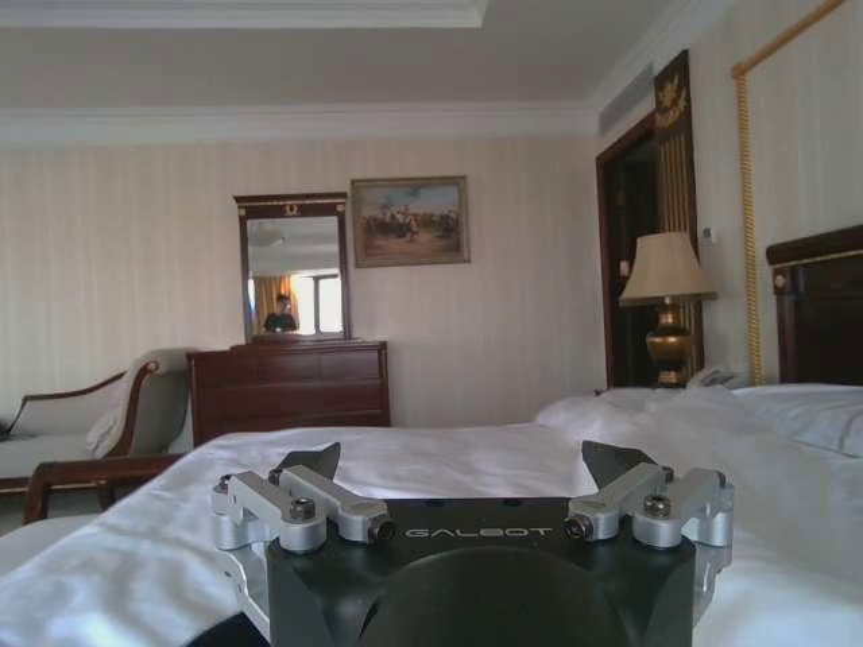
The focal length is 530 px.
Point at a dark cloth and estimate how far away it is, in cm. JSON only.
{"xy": [277, 322], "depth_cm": 357.9}
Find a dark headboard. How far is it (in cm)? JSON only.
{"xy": [816, 268], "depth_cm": 186.8}
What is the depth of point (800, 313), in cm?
195.5
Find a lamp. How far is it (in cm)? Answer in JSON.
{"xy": [666, 276], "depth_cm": 241.8}
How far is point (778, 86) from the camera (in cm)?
205.8
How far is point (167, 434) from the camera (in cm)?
318.9
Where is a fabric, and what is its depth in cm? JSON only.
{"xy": [139, 565], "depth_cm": 74.7}
